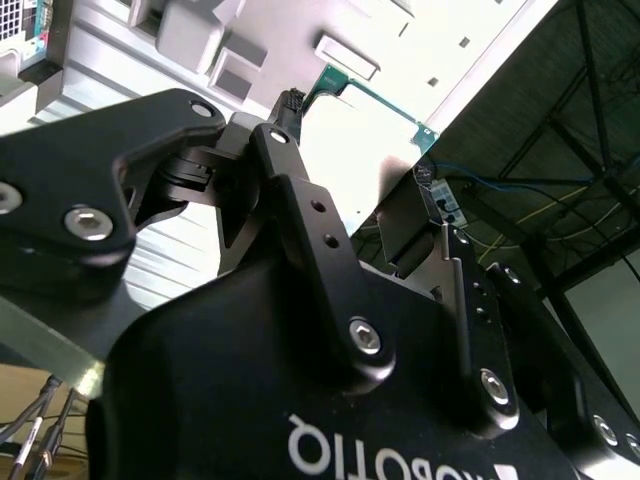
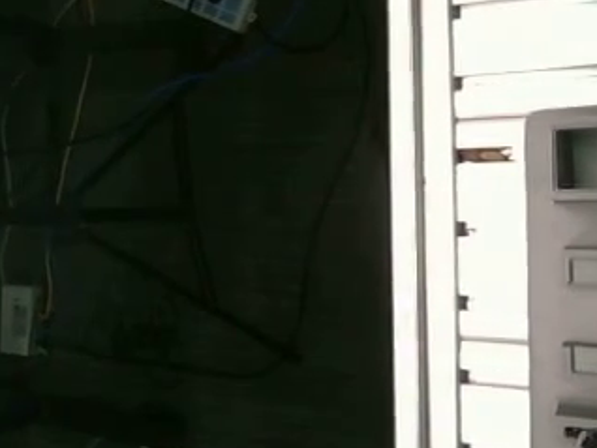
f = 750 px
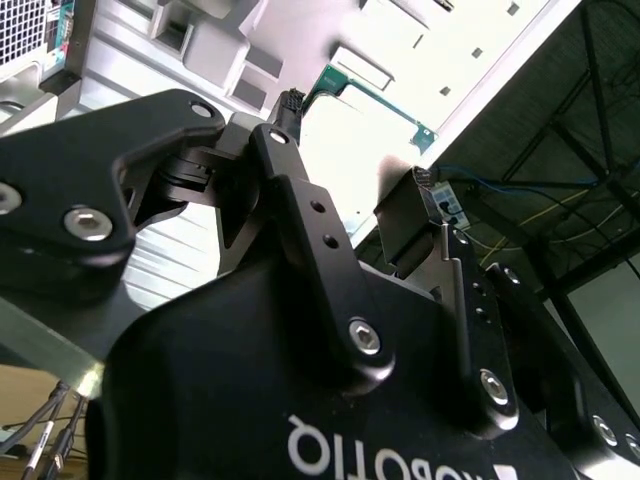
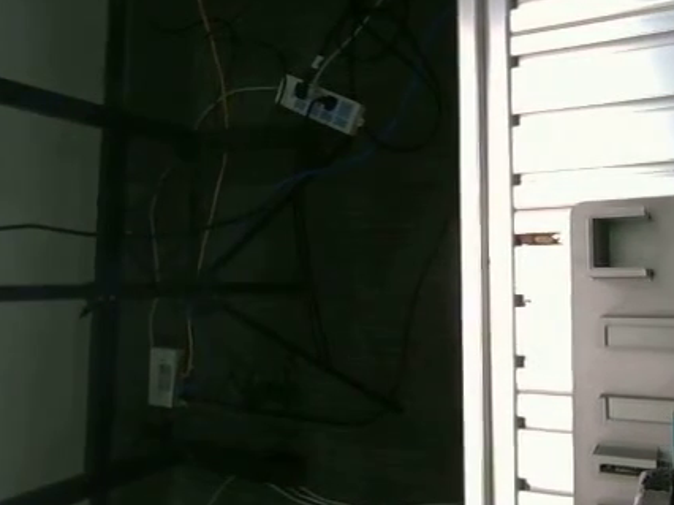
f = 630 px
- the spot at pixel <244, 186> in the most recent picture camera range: 1.43 m
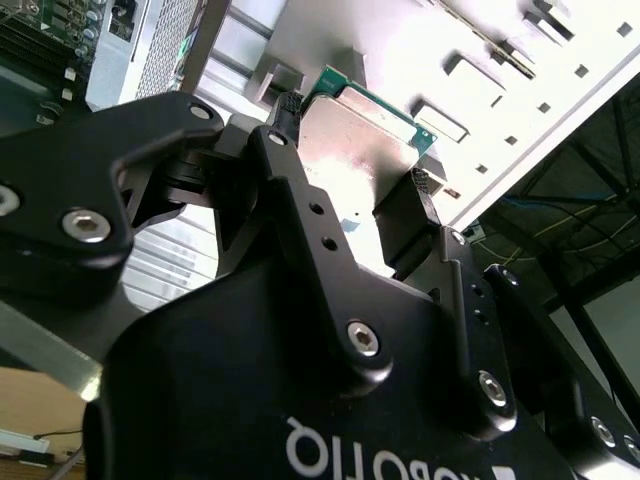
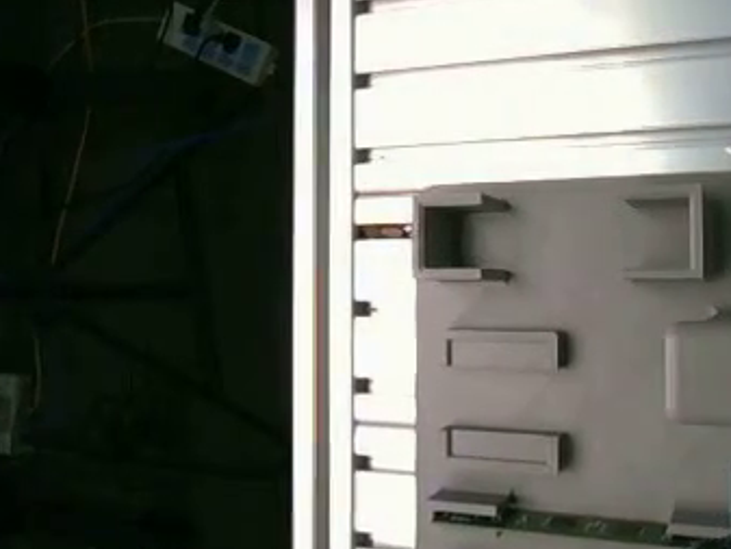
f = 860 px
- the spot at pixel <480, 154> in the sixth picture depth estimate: 0.40 m
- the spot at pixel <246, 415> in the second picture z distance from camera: 1.28 m
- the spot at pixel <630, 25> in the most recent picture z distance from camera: 0.36 m
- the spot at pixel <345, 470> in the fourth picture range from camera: 1.28 m
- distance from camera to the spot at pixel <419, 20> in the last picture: 0.41 m
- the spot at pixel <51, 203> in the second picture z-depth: 1.43 m
